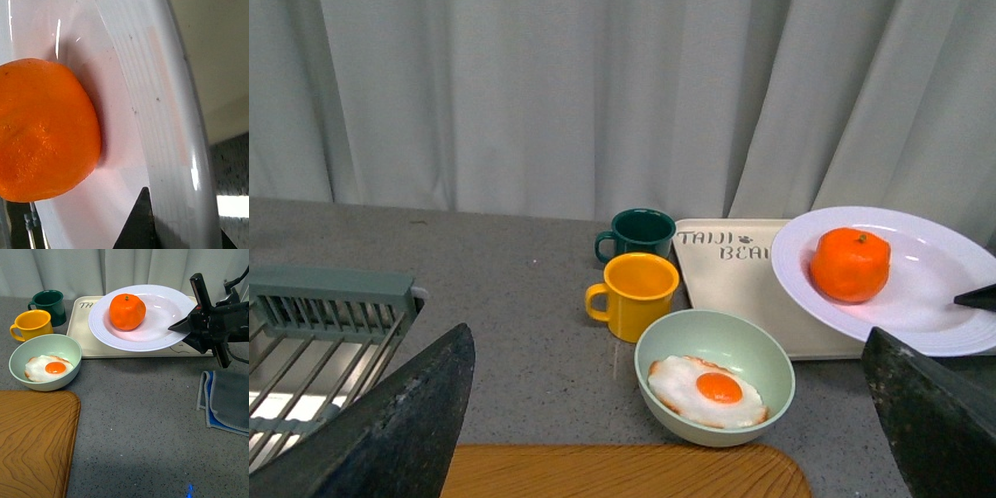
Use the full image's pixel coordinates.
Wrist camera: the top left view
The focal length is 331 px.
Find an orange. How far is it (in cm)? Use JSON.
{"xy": [34, 131], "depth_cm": 13.8}
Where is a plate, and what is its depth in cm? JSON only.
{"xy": [184, 135], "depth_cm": 5.8}
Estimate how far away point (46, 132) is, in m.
0.139
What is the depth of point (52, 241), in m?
0.212
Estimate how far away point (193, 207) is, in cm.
6.1
